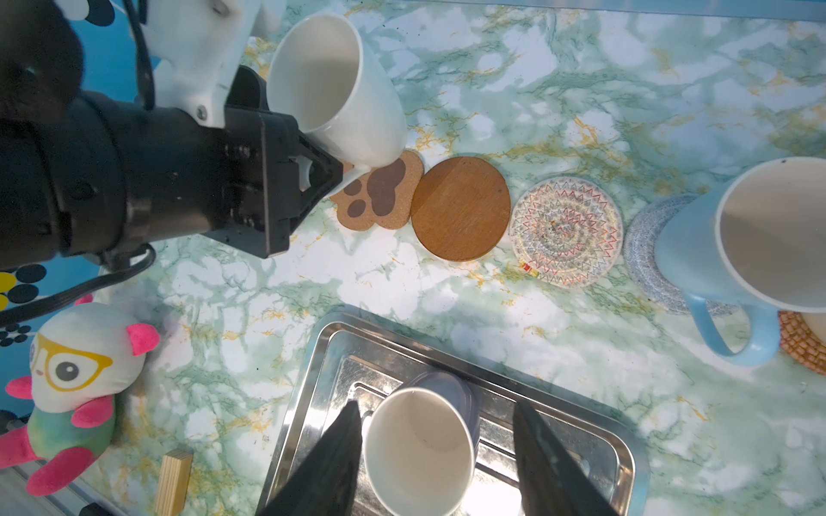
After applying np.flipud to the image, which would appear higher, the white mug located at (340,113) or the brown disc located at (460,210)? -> the brown disc
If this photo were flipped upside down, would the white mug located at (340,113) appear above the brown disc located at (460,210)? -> no
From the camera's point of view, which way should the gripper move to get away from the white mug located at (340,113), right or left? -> right
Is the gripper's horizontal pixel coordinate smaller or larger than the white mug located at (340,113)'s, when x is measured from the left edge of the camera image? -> larger
